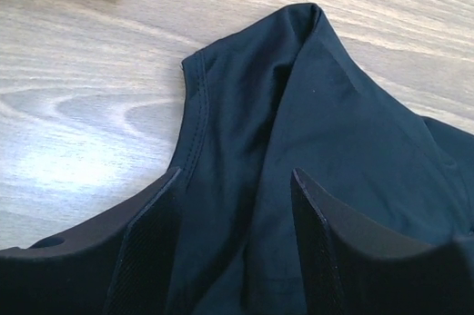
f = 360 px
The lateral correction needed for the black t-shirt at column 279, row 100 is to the right.
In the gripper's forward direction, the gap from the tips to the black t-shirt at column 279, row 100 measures 7.7 cm.
